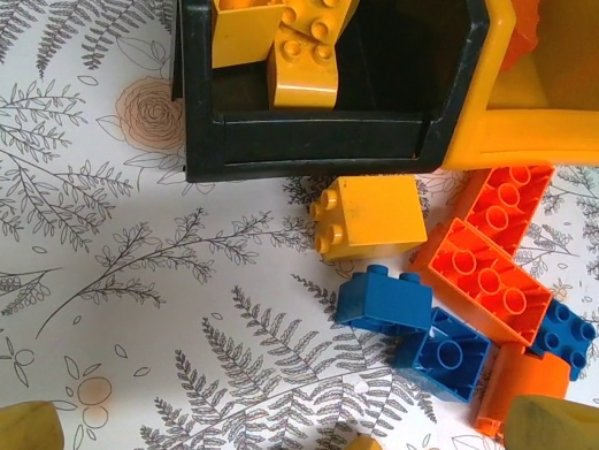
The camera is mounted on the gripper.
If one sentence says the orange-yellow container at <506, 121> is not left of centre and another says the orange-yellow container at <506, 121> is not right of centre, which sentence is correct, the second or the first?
The first
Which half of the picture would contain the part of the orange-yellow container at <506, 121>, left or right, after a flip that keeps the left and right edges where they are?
Right
